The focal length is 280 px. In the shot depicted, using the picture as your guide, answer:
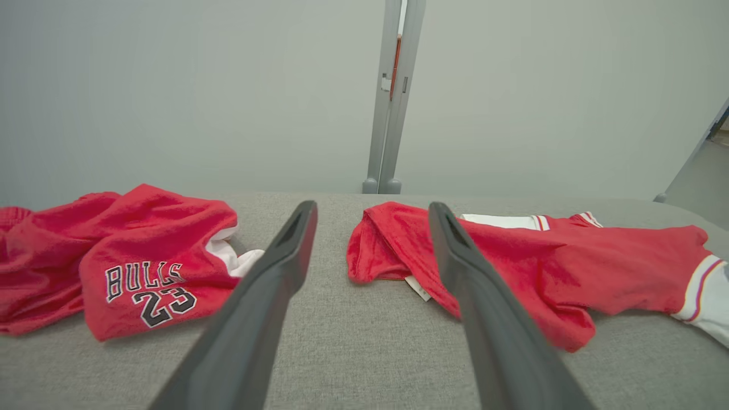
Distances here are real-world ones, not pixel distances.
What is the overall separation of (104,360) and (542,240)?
0.37m

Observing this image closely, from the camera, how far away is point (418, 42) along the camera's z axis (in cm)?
58.2

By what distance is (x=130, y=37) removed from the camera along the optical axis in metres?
0.51

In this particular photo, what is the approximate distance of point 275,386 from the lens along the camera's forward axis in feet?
0.62

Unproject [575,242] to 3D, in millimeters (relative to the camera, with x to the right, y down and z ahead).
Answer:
(205, 45, 264)

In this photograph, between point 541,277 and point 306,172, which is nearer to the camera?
point 541,277

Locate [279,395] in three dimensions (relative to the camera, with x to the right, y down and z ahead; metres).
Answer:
(-0.057, 0.135, 0.185)

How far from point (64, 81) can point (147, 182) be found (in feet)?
0.84

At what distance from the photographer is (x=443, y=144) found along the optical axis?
0.71 m

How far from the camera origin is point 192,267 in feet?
0.72

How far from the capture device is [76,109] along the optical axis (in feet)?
1.85

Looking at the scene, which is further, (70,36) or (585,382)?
(70,36)

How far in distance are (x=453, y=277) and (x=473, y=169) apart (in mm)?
735

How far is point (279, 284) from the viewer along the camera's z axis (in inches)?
2.91

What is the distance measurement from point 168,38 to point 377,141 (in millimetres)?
477

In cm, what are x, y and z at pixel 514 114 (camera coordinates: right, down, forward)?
(37.6, -20.4, 68.7)

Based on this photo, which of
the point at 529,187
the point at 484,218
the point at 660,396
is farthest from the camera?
the point at 529,187

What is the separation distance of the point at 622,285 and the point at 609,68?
26.42 inches

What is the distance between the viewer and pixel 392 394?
0.19 m

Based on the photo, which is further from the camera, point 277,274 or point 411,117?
point 411,117

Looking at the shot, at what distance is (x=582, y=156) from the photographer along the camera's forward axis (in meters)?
0.77

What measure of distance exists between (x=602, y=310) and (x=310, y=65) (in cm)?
60.3

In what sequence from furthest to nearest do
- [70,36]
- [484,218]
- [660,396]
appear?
[70,36]
[484,218]
[660,396]
